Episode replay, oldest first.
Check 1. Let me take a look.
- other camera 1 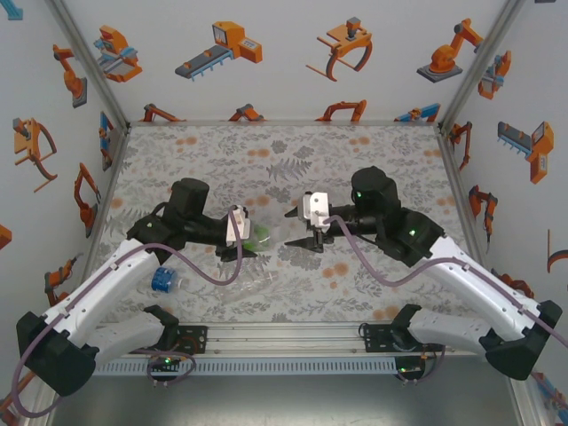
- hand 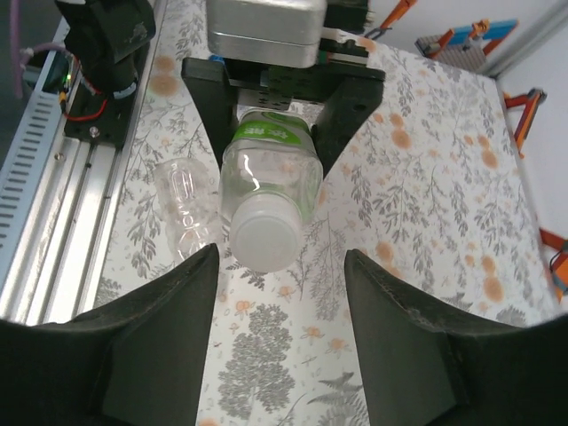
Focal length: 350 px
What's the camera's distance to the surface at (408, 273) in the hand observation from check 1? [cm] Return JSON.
{"answer_cm": 52.3}
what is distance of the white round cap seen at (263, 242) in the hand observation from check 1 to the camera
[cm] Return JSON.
{"answer_cm": 15.3}
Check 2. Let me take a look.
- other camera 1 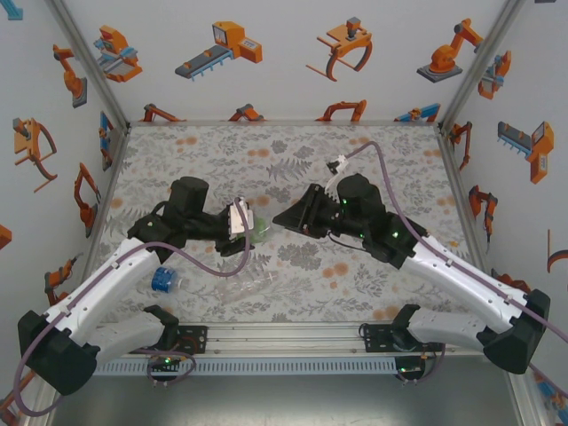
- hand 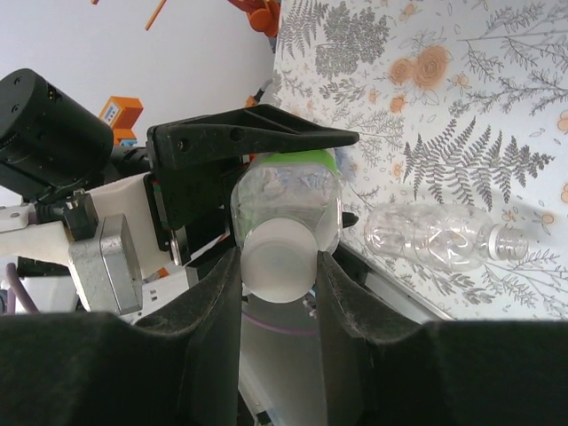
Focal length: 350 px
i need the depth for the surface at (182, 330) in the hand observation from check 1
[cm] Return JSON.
{"answer_cm": 9.8}
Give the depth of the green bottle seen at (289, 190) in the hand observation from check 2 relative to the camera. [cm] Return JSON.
{"answer_cm": 18.0}
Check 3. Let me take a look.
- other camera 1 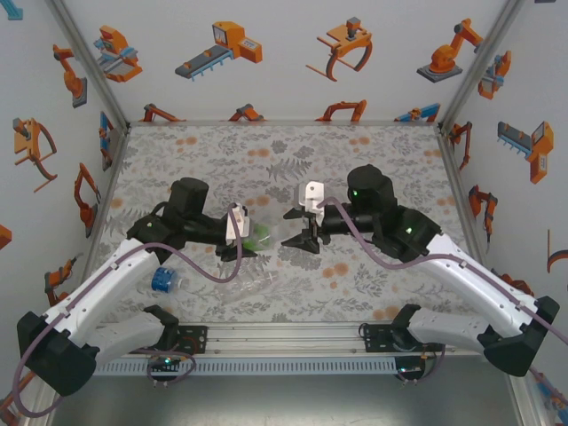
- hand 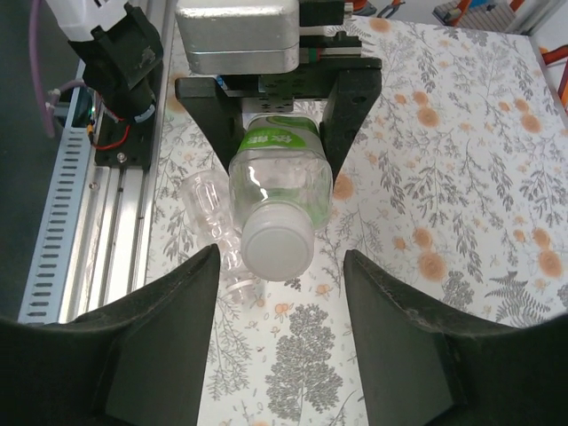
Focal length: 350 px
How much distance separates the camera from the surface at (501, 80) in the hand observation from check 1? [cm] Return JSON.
{"answer_cm": 82.4}
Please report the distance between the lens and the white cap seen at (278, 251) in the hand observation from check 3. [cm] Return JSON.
{"answer_cm": 15.1}
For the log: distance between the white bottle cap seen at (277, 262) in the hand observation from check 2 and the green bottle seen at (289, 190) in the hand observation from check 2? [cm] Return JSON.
{"answer_cm": 4.8}
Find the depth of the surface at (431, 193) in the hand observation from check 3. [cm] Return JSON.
{"answer_cm": 53.2}
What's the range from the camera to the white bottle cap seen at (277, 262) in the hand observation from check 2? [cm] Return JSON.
{"answer_cm": 14.4}
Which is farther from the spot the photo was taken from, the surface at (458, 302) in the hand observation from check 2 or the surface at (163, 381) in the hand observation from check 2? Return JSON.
{"answer": "surface at (458, 302) in the hand observation from check 2"}
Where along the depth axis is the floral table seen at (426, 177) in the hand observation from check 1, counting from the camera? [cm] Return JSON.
{"answer_cm": 60.7}
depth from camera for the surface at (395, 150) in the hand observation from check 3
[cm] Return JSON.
{"answer_cm": 55.3}
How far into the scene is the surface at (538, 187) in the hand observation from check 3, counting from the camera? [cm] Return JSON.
{"answer_cm": 57.1}
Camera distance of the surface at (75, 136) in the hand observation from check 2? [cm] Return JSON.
{"answer_cm": 22.2}
